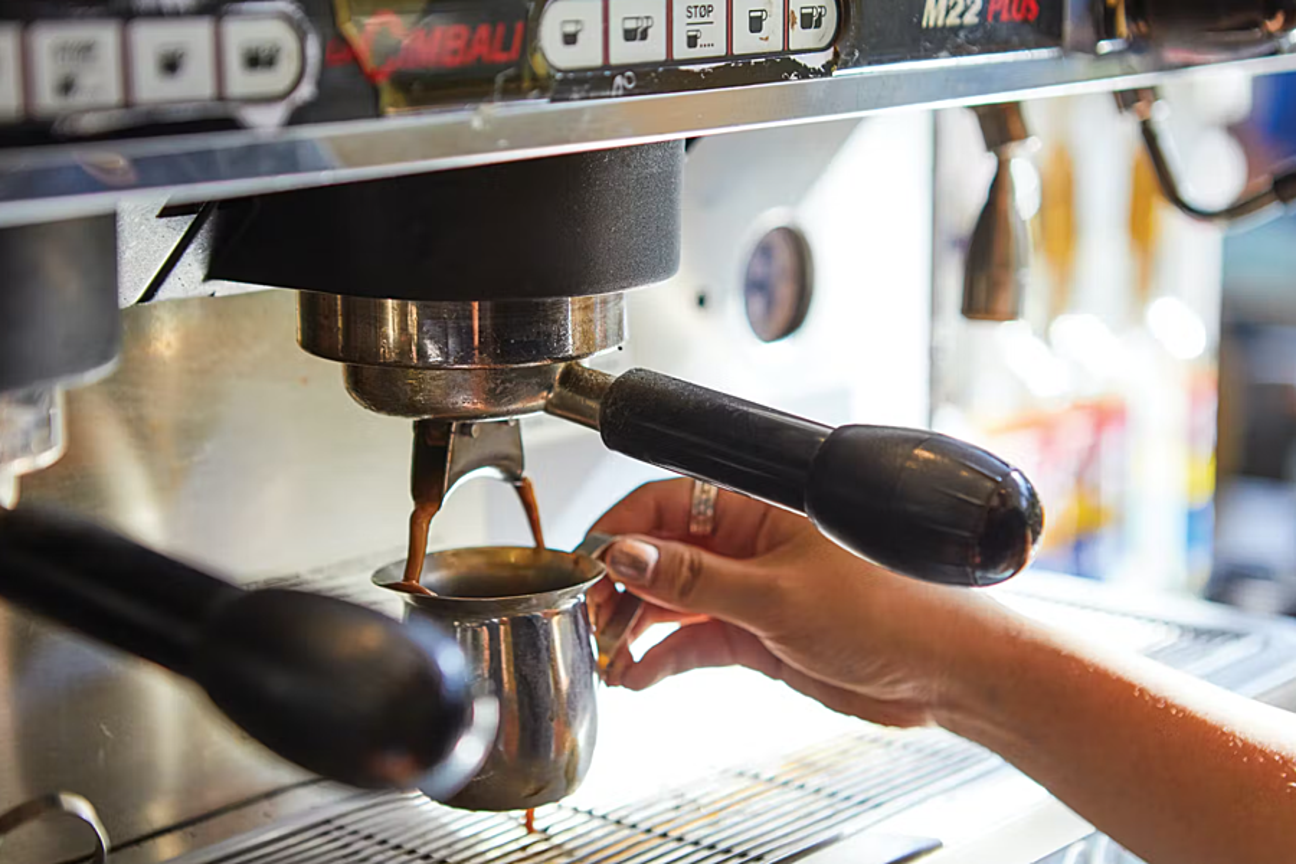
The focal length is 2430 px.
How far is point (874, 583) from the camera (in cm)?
74.5
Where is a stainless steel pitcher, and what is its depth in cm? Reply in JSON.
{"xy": [520, 661], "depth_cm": 63.4}
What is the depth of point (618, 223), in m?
0.580
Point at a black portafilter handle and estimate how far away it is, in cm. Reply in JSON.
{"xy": [840, 477], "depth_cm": 53.8}
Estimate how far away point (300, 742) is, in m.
0.453
